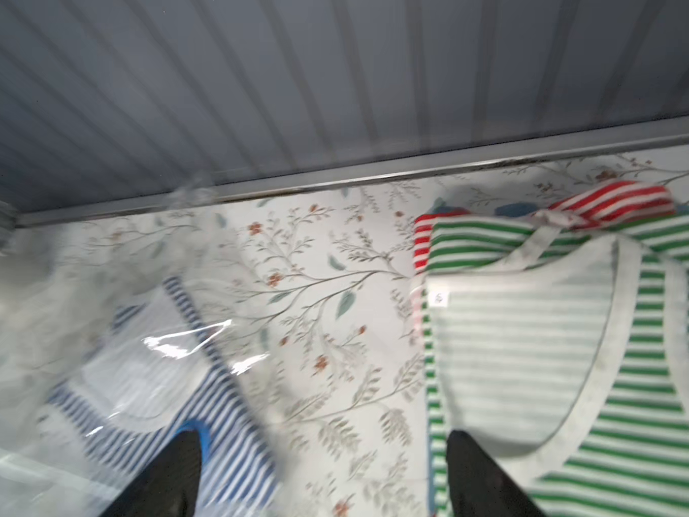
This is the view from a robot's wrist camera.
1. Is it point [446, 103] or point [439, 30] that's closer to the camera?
point [439, 30]
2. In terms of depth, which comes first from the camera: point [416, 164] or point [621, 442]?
point [621, 442]
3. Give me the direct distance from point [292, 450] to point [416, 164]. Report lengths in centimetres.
approximately 31.2 centimeters
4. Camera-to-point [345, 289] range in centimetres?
approximately 36.1 centimeters
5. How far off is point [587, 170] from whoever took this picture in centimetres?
approximately 34.4 centimeters
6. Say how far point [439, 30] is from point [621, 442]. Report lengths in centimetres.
approximately 29.4 centimeters
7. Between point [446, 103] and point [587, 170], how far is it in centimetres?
approximately 14.8 centimeters
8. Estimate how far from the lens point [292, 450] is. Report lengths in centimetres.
approximately 31.5 centimeters
